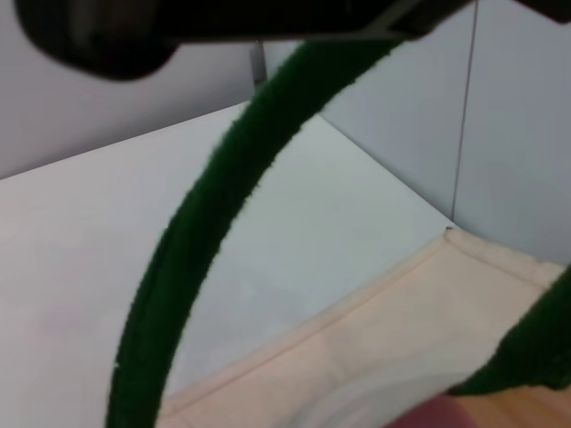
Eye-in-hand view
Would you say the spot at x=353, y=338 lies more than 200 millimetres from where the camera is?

yes

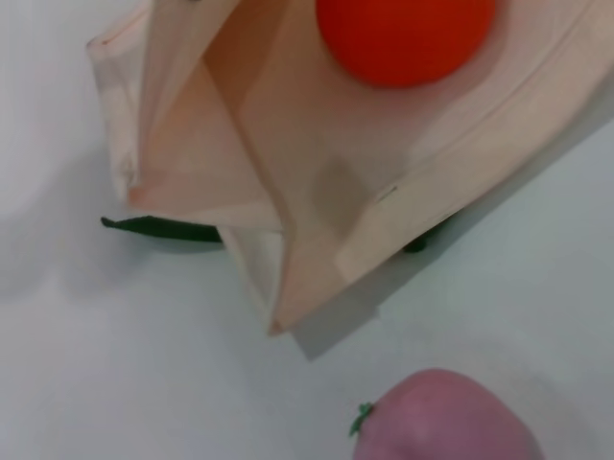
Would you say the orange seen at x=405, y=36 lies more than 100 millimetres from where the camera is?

yes

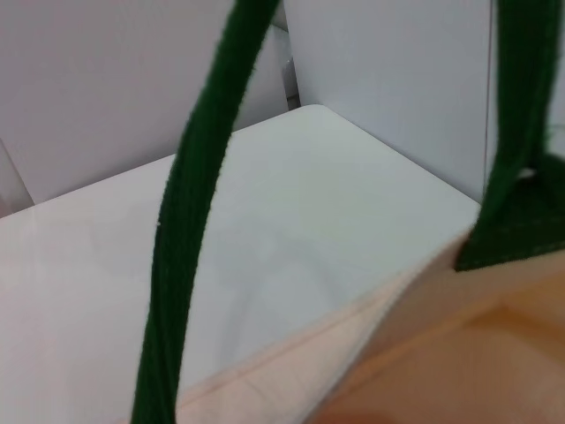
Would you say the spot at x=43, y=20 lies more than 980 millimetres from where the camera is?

no

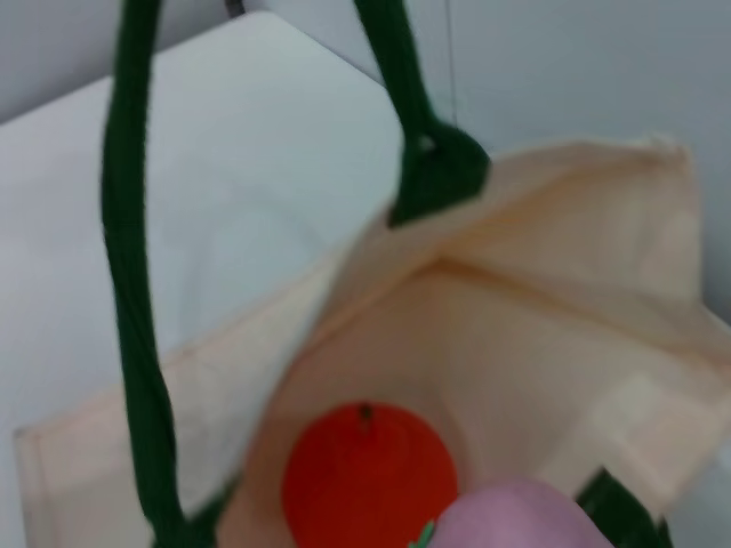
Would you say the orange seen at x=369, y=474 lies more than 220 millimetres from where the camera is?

yes

